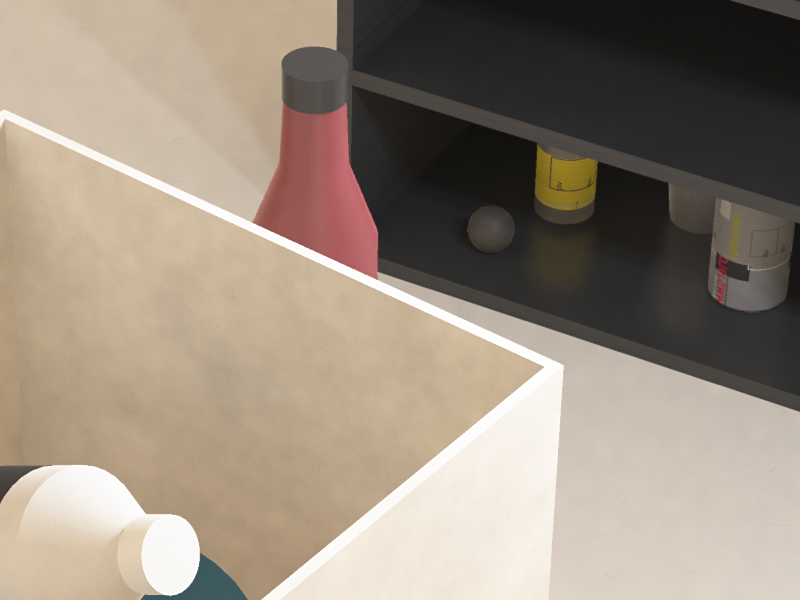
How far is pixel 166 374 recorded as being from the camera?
1.456m

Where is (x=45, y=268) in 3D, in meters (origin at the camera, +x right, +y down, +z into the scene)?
(-0.159, -0.014, 1.474)

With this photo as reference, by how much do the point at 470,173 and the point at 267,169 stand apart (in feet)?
0.594

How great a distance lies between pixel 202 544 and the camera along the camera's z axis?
1.498m

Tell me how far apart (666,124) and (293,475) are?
1236 millimetres

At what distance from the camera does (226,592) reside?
1.391 m

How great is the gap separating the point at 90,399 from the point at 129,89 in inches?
60.24

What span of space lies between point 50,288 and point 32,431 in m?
0.091

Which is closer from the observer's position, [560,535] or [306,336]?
[306,336]

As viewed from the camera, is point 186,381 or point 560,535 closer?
point 186,381

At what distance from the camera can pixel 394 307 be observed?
134.2 cm

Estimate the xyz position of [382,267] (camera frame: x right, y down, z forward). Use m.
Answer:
(-0.015, -0.027, 2.776)

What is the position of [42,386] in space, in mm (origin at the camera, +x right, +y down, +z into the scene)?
(-165, 40, 1517)

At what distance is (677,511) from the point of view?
2532 mm

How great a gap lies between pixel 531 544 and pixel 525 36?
4.666 feet

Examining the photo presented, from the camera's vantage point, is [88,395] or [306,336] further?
[88,395]

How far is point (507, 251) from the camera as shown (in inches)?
109.61

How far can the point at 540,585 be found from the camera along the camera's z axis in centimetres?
136.5

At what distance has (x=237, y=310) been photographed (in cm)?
140.5

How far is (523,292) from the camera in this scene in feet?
8.977

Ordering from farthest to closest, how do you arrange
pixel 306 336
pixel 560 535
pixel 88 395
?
pixel 560 535, pixel 88 395, pixel 306 336

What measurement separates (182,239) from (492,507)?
7.83 inches

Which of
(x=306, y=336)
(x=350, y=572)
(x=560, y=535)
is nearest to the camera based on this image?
(x=350, y=572)
